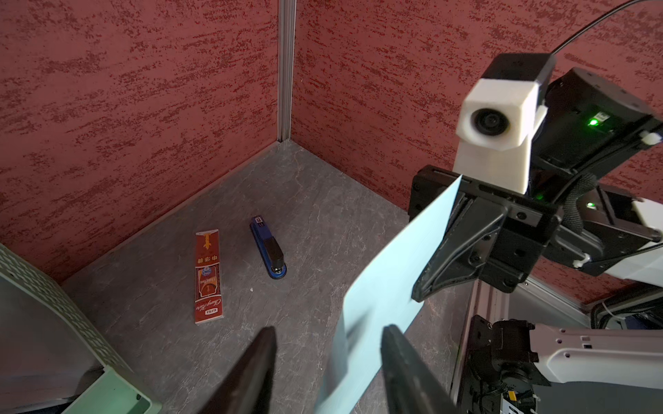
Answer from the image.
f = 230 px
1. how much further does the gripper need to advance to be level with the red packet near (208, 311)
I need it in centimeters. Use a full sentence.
The forward distance from the fingertips along the gripper's pointing direction to the red packet near (208, 311) is 25 cm.
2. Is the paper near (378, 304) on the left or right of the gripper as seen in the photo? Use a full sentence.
In this image, the paper near (378, 304) sits on the gripper's right.
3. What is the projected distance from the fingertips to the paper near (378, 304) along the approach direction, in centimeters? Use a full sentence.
For the fingertips to be even with the paper near (378, 304), the arm must advance 2 cm.
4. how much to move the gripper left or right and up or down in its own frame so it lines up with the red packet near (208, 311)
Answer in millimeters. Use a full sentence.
In the gripper's frame, pointing the fingers straight at the red packet near (208, 311) calls for a shift of 231 mm to the left and 284 mm down.
